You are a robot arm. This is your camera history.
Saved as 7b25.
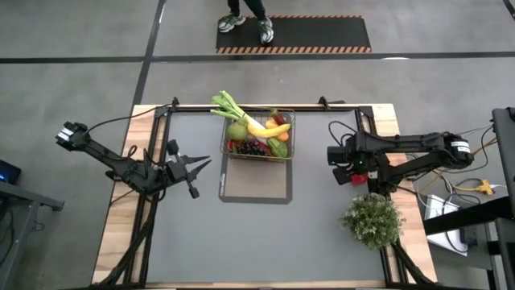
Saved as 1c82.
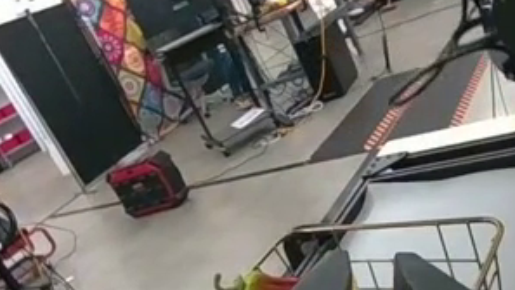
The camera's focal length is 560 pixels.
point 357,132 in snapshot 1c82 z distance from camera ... 3.59 metres.
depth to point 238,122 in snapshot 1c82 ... 4.63 metres.
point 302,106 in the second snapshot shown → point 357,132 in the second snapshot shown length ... 1.07 metres.
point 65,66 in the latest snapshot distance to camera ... 5.03 metres.
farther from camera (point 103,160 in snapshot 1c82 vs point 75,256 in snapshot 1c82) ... Point 103,160 in snapshot 1c82.
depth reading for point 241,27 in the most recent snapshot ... 4.49 metres.
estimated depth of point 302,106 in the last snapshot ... 4.60 metres.
